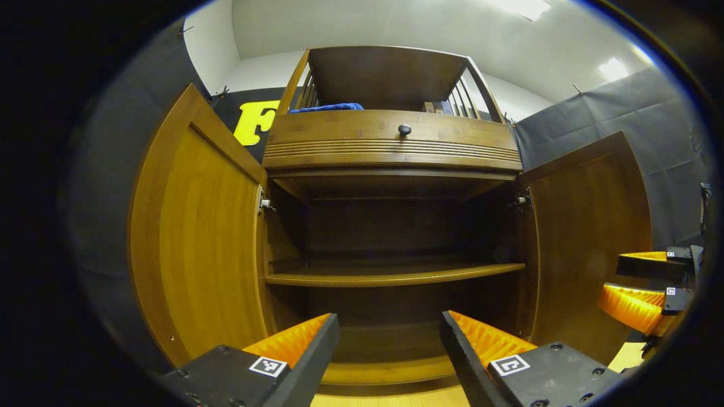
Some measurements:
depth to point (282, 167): 39.3 centimeters
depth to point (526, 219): 35.2 centimeters
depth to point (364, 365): 41.6 centimeters
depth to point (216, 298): 18.7 centimeters
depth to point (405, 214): 72.8 centimeters
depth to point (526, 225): 35.2 centimeters
